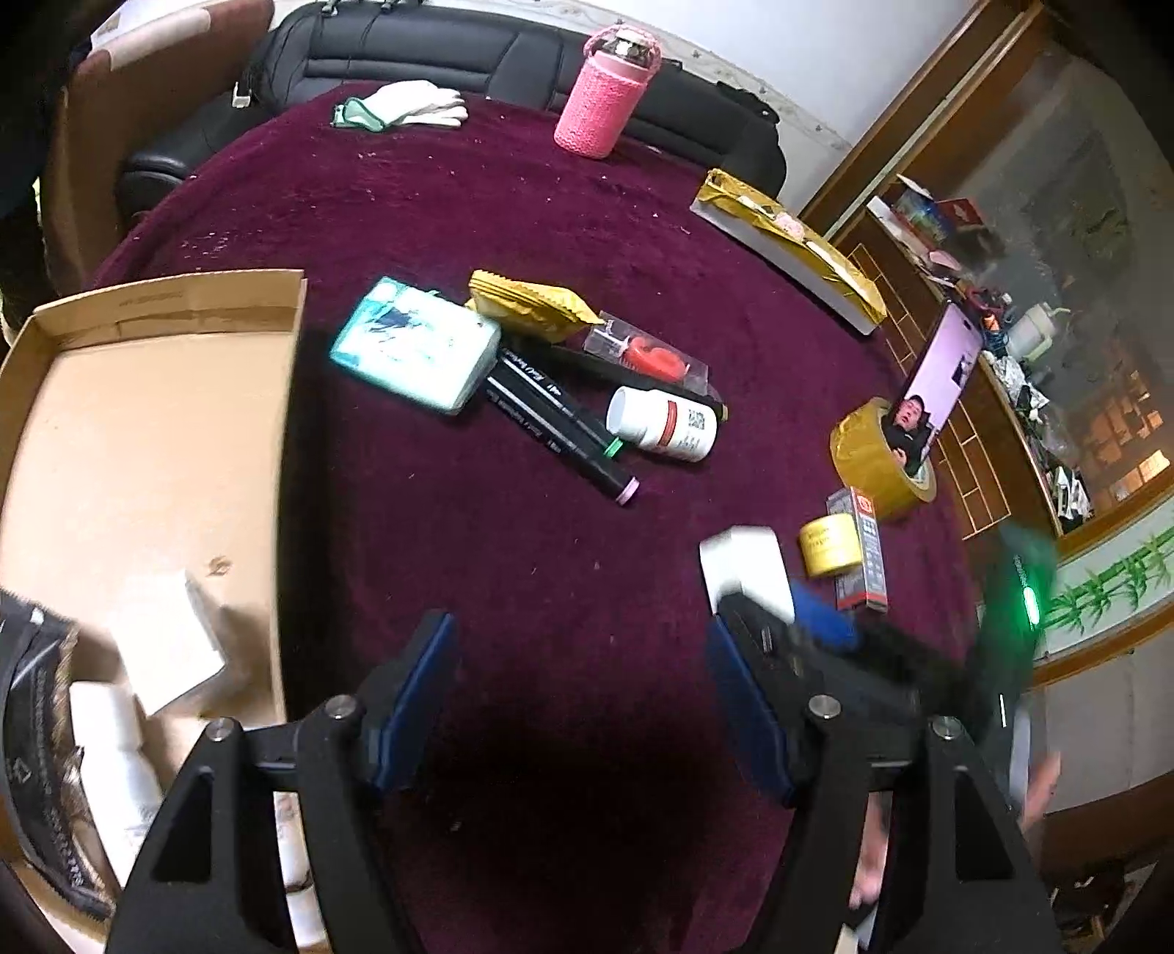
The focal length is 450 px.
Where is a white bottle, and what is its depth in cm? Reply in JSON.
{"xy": [670, 425], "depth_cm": 23.6}
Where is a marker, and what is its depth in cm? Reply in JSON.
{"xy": [548, 425], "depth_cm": 22.6}
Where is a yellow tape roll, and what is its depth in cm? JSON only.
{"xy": [866, 465], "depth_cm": 31.5}
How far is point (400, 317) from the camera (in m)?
0.201
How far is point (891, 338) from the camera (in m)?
0.947
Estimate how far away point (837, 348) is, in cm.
45.6
